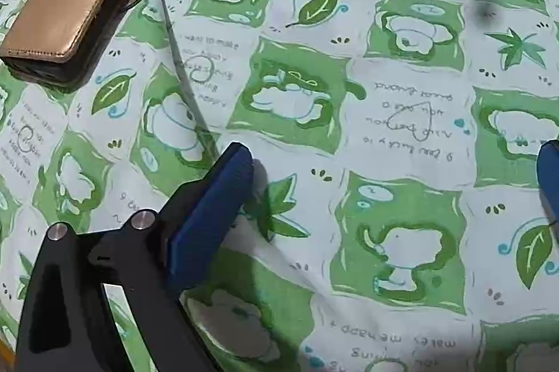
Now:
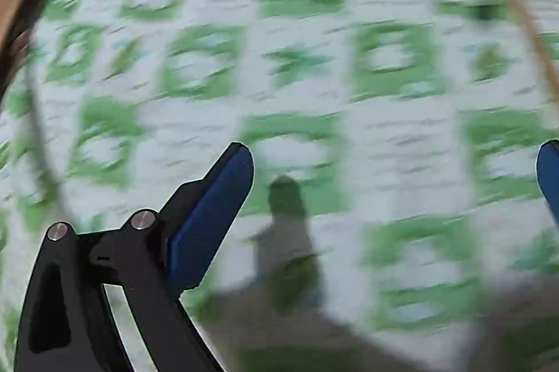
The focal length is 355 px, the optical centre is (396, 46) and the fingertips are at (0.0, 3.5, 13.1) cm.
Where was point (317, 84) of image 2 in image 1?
[538, 69]
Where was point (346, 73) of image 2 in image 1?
out of view
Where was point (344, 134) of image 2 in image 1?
out of view
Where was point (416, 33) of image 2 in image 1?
out of view
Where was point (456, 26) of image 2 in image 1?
out of view
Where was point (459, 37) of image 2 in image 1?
out of view
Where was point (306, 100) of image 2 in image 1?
[529, 82]
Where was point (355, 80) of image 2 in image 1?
out of view
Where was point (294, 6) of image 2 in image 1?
out of view
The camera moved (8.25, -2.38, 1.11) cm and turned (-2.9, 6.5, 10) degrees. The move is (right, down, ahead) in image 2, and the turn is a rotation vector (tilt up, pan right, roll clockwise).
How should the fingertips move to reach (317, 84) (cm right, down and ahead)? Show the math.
Same point in image 1: (538, 69)
Lens distortion: small
With the camera's turn undone = (538, 69) rotated by (2.9, -6.5, -10) degrees = (493, 30)
Parallax in x = 493 - 317 = 176 px
Pixels from centre = 493 - 396 = 97 px
Depth = (focal length * move right - pixels from centre * move ahead) / parallax = (355 * 8.25 - 97 * 1.11) / 176 = (2928.75 - 107.67) / 176 = 2821.08 / 176 = 16.0 cm
Right of the camera = (x - centre x) * depth / focal length = (317 - 396) * 16.0 / 355 = -3.6 cm
Down from the camera = (y - centre y) * depth / focal length = (84 - 46) * 16.0 / 355 = 1.7 cm
From the fingertips = (right, down, depth) - fingertips = (-3.6, 1.7, 16.0) - (0.0, 3.5, 13.1) = (-3.6, -1.8, 2.9) cm
Would the fingertips close on that exact spot? no
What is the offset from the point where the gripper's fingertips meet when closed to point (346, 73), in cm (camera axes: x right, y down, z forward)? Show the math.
Same point in image 1: out of view, so can't triangulate
Estimated depth ≈ 15.6 cm
Right of the camera = (x - centre x) * depth / focal length = (346 - 396) * 15.6 / 355 = -2.2 cm
Down from the camera = (y - centre y) * depth / focal length = (73 - 46) * 15.6 / 355 = 1.2 cm
From the fingertips = (right, down, depth) - fingertips = (-2.2, 1.2, 15.6) - (0.0, 3.5, 13.1) = (-2.2, -2.3, 2.5) cm
Would the fingertips close on that exact spot? no
